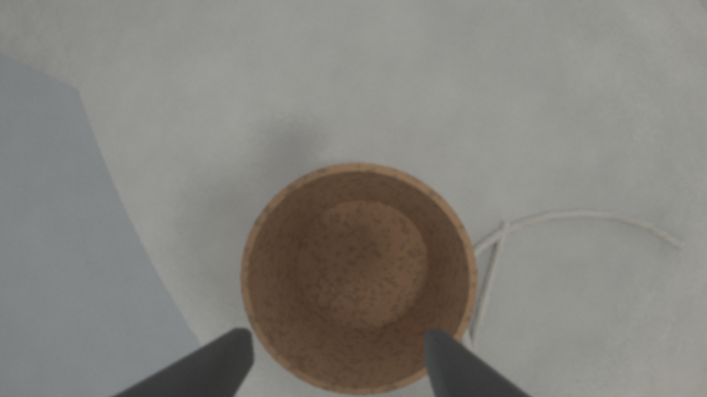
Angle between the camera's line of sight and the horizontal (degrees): 86
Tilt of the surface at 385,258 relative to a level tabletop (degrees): 0
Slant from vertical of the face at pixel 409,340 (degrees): 9
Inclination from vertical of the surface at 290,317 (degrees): 9
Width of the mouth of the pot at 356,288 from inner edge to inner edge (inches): 4
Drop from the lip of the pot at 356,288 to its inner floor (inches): 3
